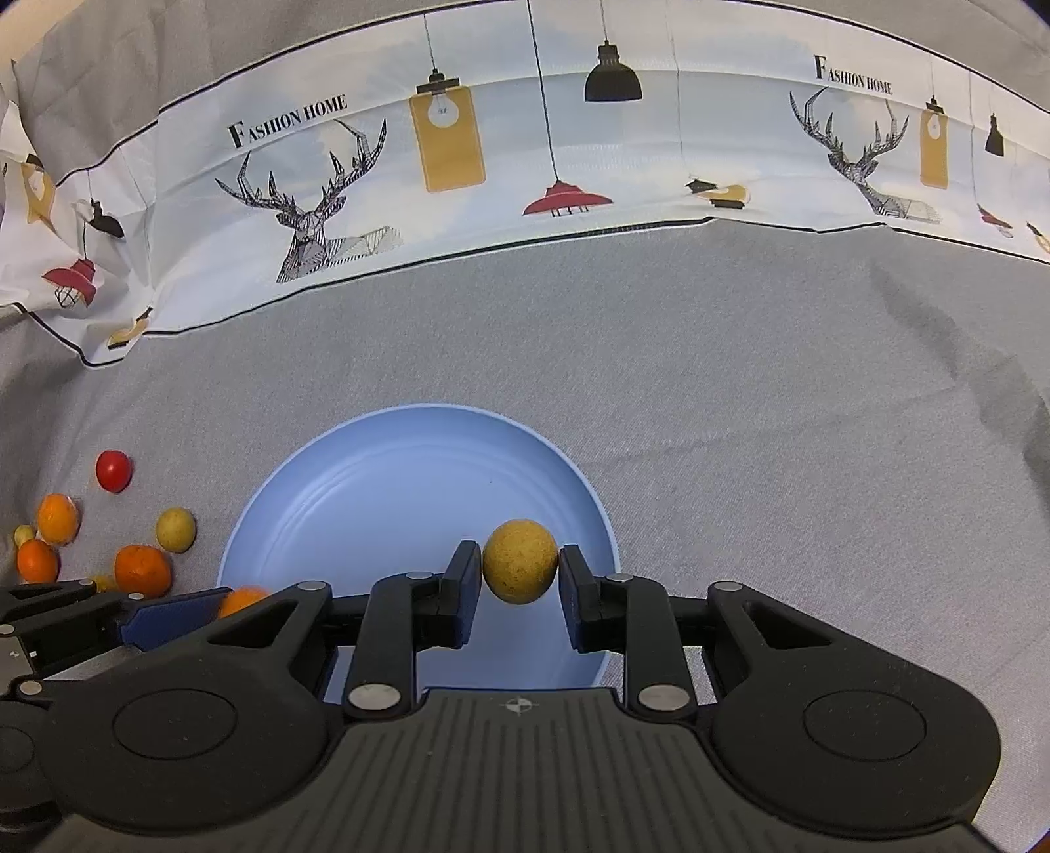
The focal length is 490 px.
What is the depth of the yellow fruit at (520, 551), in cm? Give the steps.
True span ≈ 2.5 cm
Endpoints: (520, 519), (520, 604)
Span in pixels = 604 − 519 = 85 px
Distance = focal length × true span ÷ span in pixels = 490 × 2.5 ÷ 85 = 14.4 cm
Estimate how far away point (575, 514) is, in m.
0.231
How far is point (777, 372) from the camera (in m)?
0.280
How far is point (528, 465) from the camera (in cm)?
24.9
